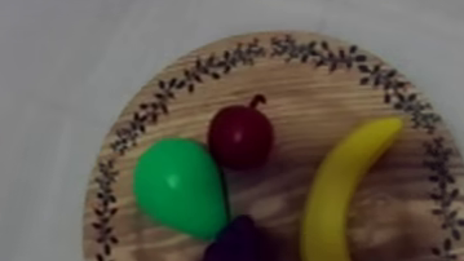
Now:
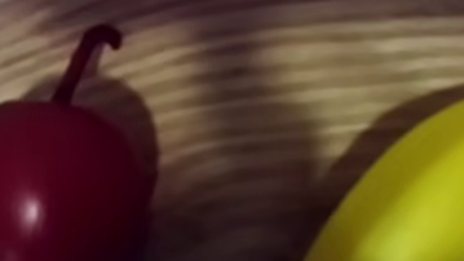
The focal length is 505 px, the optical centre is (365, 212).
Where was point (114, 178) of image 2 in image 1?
[266, 130]
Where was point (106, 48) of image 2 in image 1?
[260, 103]
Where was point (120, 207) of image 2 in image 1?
[266, 140]
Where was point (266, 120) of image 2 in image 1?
[312, 130]
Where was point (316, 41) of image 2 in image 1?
[329, 106]
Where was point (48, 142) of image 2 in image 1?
[251, 114]
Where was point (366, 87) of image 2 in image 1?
[345, 121]
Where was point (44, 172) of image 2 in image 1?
[249, 121]
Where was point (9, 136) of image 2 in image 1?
[239, 110]
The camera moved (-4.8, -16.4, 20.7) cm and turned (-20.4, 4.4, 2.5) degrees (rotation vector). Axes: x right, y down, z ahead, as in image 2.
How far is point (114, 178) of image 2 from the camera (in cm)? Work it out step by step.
Match in image 1: (266, 130)
Lens distortion: too large to triangulate
Depth ≈ 9.3 cm
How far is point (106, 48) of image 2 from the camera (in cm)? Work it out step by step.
Match in image 1: (260, 103)
Lens distortion: too large to triangulate
Depth ≈ 11.2 cm
